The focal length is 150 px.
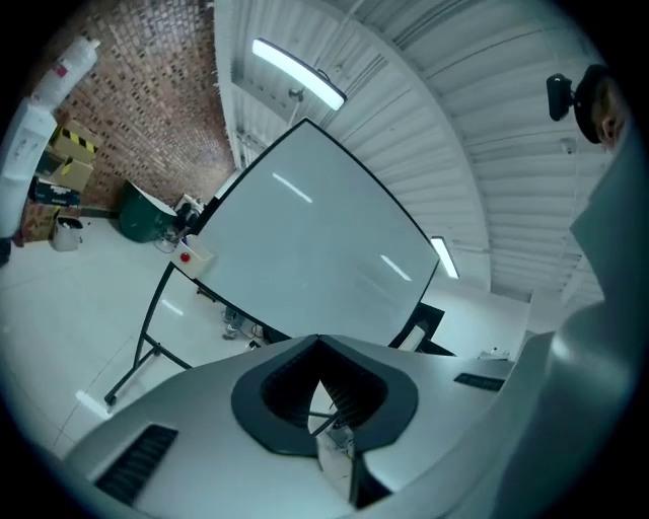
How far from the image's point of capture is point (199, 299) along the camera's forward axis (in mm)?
1639

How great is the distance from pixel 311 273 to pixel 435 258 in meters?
0.91

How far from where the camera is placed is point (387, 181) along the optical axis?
2.25 m

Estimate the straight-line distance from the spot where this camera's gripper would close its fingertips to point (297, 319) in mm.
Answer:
632

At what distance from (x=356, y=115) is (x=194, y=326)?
9.978 feet

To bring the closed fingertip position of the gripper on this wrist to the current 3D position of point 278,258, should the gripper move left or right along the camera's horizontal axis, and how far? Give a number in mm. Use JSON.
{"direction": "left", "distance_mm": 189}

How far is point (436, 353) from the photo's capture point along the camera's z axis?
1.23m

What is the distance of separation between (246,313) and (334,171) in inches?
30.28

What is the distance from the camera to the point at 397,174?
2.00 metres

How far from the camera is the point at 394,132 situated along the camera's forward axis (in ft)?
4.71

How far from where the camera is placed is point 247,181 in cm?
57.3

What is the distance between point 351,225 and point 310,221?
20.2cm

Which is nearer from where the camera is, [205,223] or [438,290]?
[205,223]

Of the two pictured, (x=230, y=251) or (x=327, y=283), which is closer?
(x=230, y=251)

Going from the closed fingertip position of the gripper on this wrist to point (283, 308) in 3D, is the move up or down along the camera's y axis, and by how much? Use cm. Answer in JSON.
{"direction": "down", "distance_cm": 19.5}

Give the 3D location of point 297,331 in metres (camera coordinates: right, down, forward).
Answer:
(-0.111, 0.375, 0.678)

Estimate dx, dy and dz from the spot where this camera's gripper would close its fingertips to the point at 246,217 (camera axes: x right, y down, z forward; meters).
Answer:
(-0.310, -0.199, 0.475)

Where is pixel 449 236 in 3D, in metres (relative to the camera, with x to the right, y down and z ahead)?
(2.305, -0.294, 2.275)

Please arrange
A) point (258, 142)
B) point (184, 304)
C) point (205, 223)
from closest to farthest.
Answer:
1. point (205, 223)
2. point (184, 304)
3. point (258, 142)

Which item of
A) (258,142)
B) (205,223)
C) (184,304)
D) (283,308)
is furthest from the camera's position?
(258,142)

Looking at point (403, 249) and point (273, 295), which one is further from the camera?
point (403, 249)

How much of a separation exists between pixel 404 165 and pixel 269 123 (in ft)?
8.74

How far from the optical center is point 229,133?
270.5cm

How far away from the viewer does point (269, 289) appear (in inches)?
24.80

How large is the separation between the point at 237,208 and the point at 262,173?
0.588 feet

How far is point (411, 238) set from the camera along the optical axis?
2.828 feet

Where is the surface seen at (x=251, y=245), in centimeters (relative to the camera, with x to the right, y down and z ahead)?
(-28.3, -3.0, 60.0)
